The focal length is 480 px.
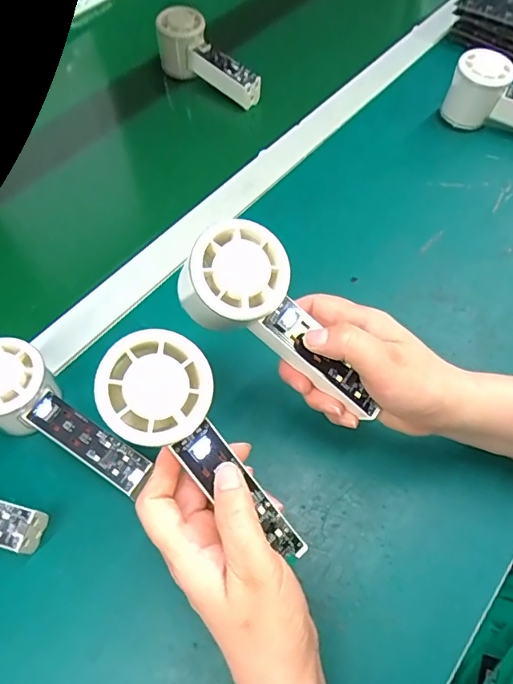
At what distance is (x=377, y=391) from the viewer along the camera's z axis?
28.0 centimetres

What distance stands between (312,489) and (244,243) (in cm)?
18.4

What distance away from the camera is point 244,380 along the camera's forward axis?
1.323 feet

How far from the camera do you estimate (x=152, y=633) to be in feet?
0.98

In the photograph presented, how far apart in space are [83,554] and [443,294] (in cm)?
35.7

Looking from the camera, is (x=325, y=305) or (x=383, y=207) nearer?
(x=325, y=305)

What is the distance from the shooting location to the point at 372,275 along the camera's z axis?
439mm

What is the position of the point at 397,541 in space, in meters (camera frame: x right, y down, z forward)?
(0.096, 0.137, 0.326)

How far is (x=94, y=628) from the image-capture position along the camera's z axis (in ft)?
0.98

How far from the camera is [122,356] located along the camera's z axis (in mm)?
241

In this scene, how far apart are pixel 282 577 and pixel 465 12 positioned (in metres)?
0.69

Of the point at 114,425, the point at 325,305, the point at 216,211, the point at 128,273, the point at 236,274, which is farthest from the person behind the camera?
the point at 216,211

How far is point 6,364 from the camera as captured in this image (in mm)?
337

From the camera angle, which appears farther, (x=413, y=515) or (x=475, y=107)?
(x=475, y=107)

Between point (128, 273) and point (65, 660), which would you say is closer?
point (65, 660)

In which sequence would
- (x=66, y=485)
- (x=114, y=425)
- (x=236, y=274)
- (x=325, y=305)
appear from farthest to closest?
(x=66, y=485), (x=325, y=305), (x=236, y=274), (x=114, y=425)

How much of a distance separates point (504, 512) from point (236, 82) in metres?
0.51

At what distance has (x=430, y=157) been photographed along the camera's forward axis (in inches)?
20.21

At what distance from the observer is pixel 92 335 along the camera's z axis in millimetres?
414

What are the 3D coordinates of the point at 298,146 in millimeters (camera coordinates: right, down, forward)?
(48, -226, 557)

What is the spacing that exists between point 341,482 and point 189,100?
0.54 meters

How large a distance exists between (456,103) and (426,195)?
4.89 inches

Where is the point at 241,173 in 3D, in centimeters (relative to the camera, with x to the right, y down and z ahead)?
(-1.6, -18.3, 52.4)
